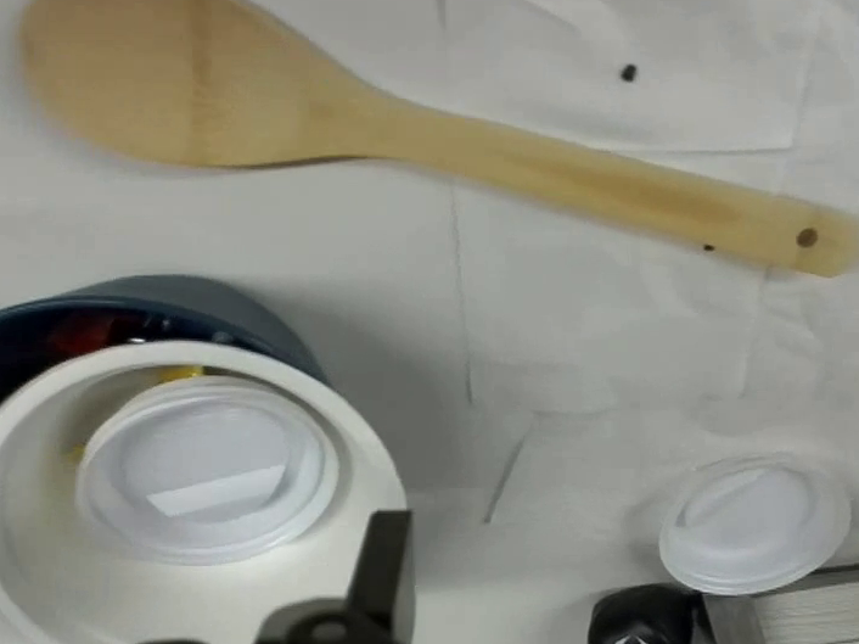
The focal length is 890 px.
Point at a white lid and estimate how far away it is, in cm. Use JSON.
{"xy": [757, 521], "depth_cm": 45.5}
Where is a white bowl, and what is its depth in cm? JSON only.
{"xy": [97, 600], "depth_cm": 35.2}
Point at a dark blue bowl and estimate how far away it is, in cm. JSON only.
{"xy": [27, 336], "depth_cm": 31.7}
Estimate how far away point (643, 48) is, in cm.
30.1
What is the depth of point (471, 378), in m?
0.392
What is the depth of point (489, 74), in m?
0.305
